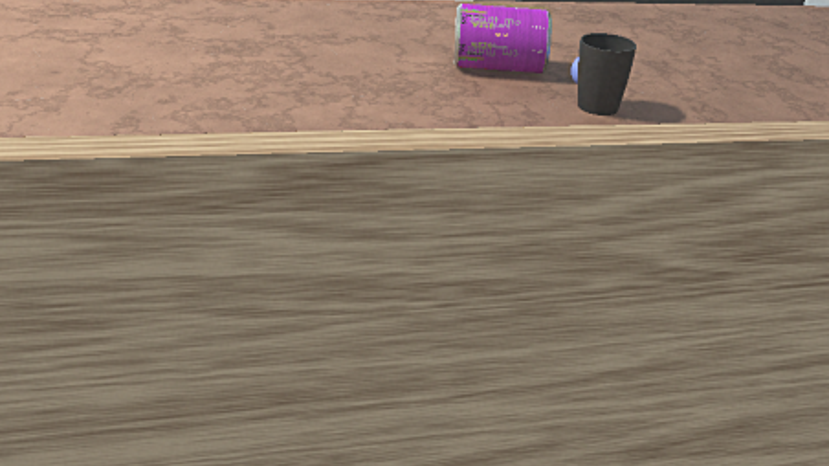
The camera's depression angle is 31 degrees.
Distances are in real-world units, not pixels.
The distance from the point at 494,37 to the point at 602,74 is 14.6 centimeters.
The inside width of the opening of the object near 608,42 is 5.6 centimeters.
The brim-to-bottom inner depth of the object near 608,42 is 7.3 centimeters.
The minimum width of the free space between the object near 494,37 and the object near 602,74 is 5.7 centimeters.
